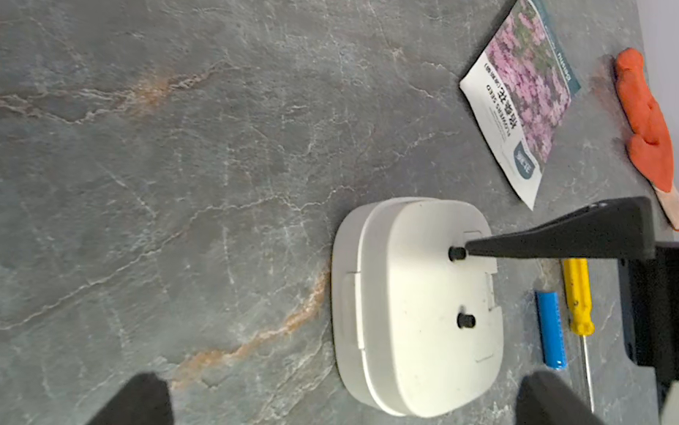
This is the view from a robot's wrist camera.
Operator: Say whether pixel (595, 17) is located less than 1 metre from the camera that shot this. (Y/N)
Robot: Y
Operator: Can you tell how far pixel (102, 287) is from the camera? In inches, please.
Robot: 6.9 inches
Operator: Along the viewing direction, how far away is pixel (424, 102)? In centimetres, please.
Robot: 30.7 centimetres
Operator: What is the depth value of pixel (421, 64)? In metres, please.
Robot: 0.308 metres
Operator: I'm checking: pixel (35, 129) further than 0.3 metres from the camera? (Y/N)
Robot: N
